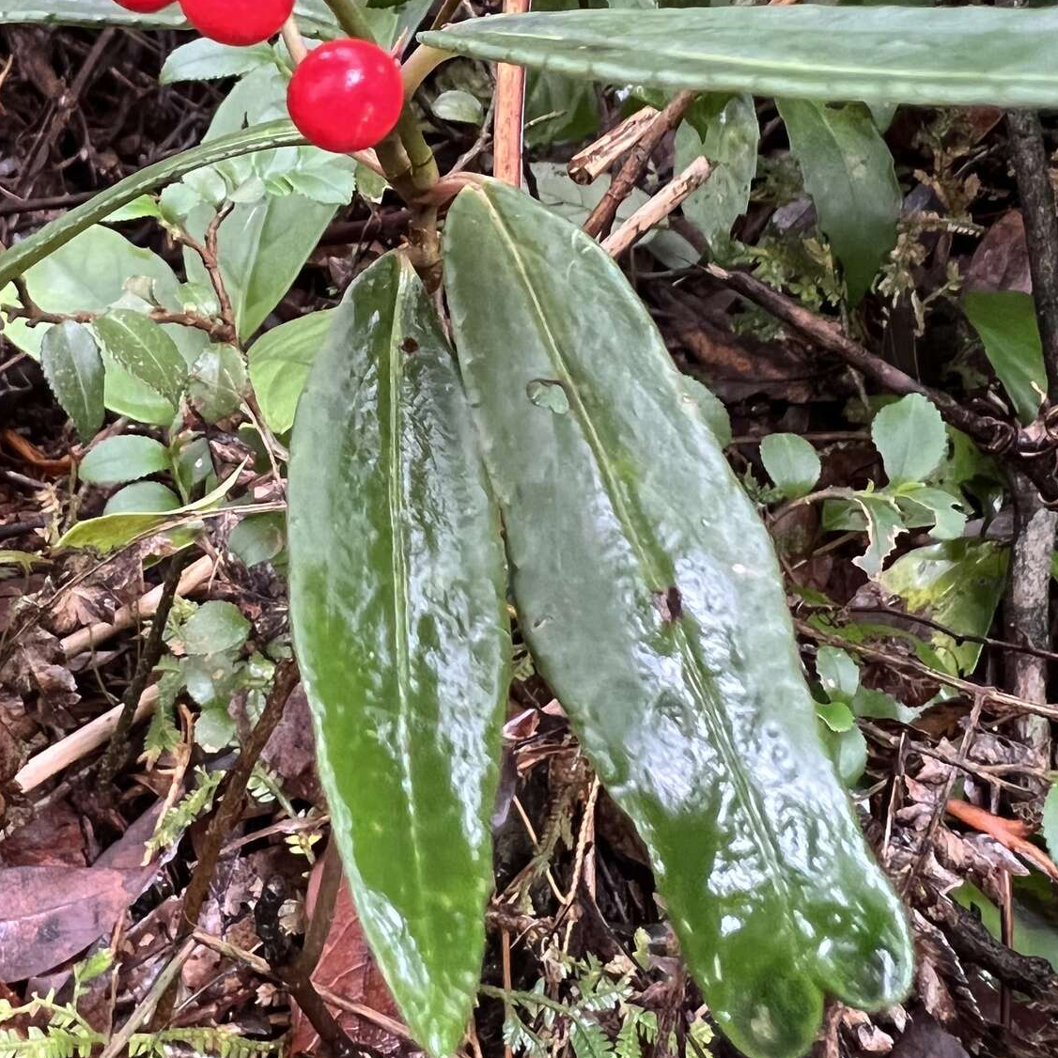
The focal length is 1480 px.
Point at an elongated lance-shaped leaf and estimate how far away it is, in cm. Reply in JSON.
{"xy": [667, 626], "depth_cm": 11.9}
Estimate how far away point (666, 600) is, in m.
0.120
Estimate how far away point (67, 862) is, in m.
0.192
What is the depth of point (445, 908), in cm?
10.6
